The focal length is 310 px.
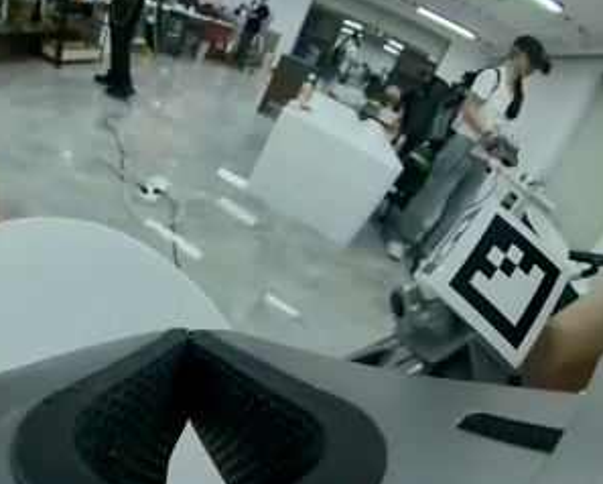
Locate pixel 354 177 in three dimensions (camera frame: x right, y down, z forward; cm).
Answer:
(30.0, -34.6, 176.9)

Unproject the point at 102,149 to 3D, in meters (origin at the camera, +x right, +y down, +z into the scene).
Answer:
(-1.084, -0.503, 1.413)

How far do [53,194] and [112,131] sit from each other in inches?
31.21

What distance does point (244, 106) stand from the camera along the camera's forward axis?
324.8 cm

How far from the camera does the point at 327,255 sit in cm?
182.3

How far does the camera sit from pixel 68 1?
62.64 inches

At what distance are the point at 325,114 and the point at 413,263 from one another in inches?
45.89

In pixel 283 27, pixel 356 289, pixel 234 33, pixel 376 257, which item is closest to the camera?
pixel 356 289

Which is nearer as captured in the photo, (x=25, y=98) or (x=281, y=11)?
(x=25, y=98)

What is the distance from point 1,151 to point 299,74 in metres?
2.996

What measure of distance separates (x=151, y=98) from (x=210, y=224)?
161.8 centimetres

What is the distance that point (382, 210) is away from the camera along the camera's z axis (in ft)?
9.116

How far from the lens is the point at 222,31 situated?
4092 mm

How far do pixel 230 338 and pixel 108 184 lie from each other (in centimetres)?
147.9

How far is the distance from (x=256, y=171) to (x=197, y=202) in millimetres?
451

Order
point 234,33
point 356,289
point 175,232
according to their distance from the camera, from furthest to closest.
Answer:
point 234,33, point 356,289, point 175,232

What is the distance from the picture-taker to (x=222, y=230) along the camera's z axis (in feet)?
4.851

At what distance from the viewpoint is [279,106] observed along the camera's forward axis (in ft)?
11.008

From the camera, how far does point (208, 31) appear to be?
402.9 centimetres

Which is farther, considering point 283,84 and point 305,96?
point 283,84

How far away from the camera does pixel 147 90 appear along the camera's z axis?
234.8 cm

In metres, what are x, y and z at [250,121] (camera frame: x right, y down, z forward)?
(-0.460, -1.208, 2.946)
